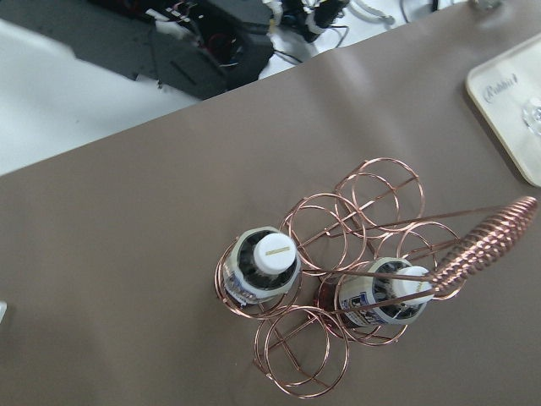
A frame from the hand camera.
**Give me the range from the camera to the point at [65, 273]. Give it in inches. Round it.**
18 in.

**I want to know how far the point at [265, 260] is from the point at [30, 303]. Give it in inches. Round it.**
13 in.

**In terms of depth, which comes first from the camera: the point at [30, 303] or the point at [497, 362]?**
The point at [30, 303].

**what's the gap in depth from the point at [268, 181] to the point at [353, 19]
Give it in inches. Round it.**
8 in.

